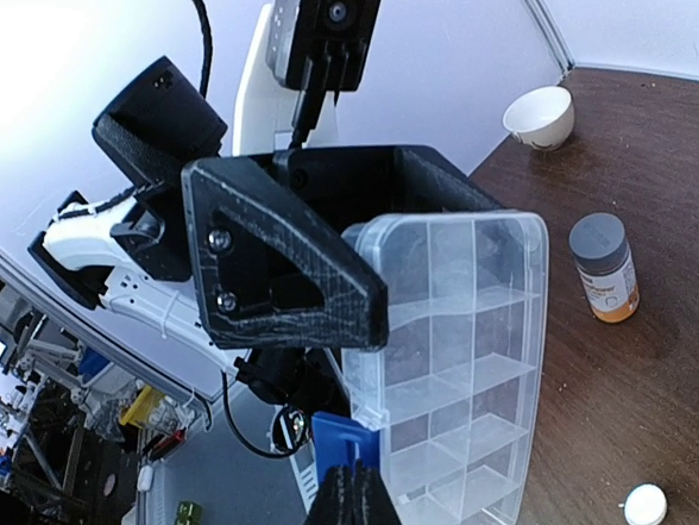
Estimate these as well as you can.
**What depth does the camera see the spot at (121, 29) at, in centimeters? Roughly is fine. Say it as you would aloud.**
forty-five centimetres

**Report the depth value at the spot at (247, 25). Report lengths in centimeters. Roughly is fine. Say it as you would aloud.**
fifty-one centimetres

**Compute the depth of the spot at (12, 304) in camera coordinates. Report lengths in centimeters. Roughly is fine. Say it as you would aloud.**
three hundred two centimetres

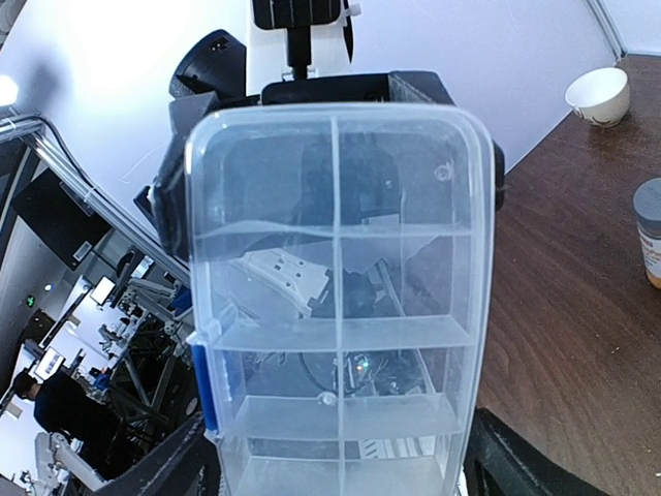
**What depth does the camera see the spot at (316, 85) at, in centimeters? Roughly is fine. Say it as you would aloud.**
thirteen centimetres

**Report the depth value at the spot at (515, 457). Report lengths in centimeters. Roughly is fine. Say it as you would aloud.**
six centimetres

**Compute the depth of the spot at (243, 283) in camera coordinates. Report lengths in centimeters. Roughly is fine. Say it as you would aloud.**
seven centimetres

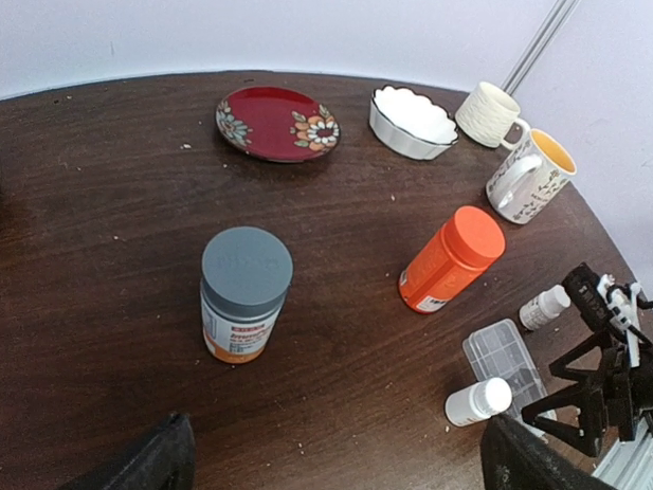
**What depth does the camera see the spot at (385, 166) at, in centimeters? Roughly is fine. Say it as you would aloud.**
forty-six centimetres

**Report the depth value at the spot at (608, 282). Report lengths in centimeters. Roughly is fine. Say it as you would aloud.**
twenty-two centimetres

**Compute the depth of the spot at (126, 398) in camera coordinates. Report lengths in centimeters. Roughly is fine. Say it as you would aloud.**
twenty-two centimetres

